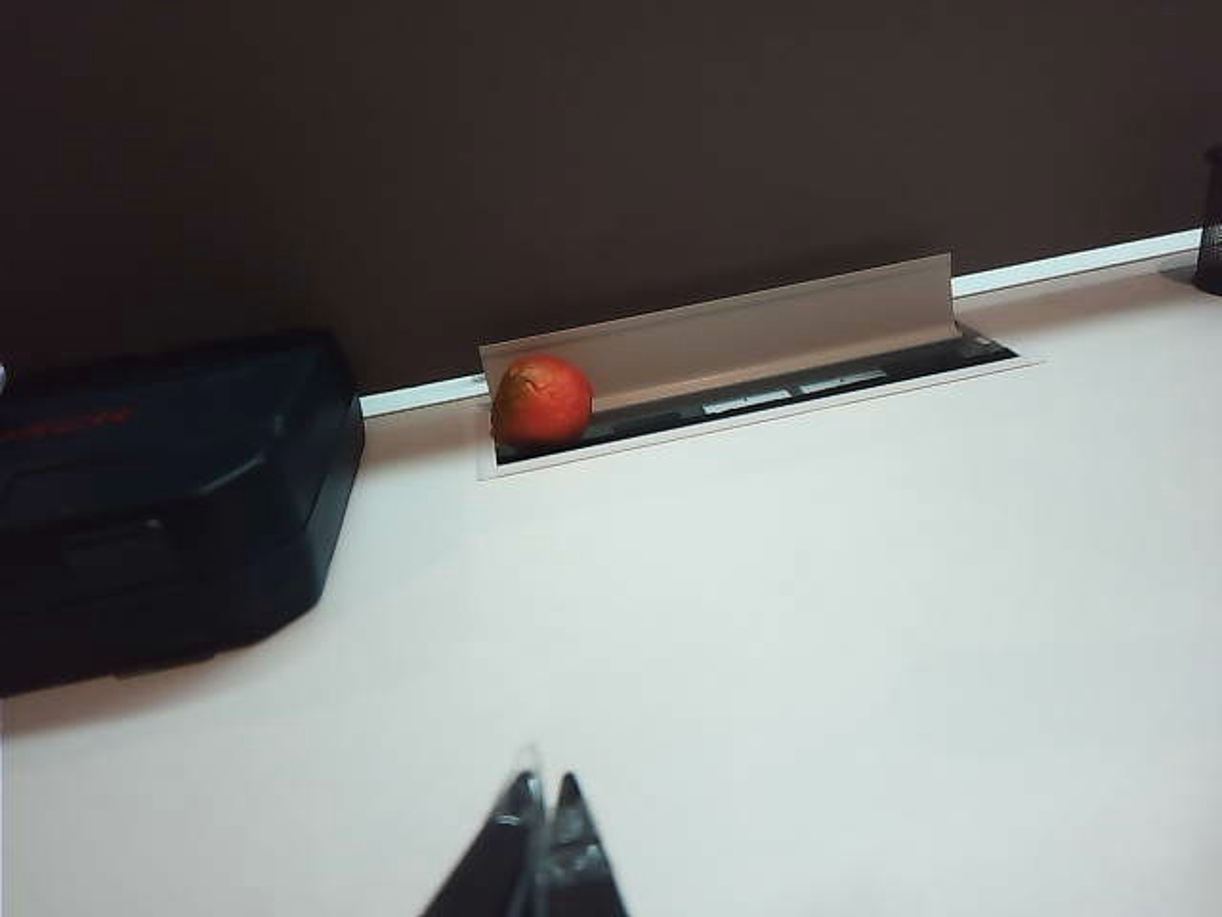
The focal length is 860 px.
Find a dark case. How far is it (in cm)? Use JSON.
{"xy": [163, 497], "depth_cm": 39.6}
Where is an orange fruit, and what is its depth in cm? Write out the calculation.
Position in the image: (545, 402)
Edge pixels: (493, 405), (592, 405)
Size in the image = 592 − 493 = 99 px
Actual size ≈ 6.8 cm
Depth = focal length × actual size / size in the image = 860 × 6.8 / 99 = 59.1 cm
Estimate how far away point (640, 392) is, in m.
0.656
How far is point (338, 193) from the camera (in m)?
0.594
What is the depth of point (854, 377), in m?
0.624
